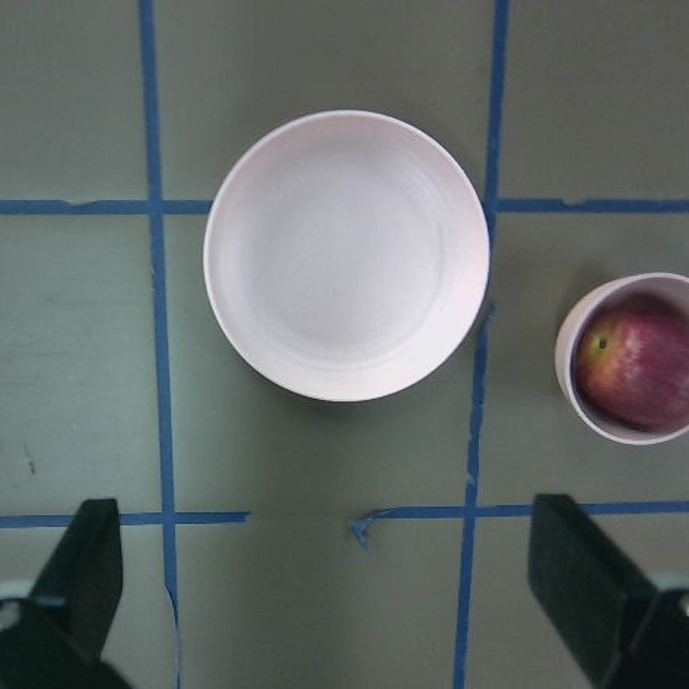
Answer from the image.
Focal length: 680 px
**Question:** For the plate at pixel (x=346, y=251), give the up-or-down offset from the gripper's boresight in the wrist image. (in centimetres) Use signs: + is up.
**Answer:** +3.7

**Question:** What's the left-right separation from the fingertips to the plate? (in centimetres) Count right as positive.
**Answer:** +3.3

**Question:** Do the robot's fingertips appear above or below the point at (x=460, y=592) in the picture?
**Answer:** above

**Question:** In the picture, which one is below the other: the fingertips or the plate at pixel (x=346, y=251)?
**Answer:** the fingertips

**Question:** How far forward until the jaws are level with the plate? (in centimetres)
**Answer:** 35.1

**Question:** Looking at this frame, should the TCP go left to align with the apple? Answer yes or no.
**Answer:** no

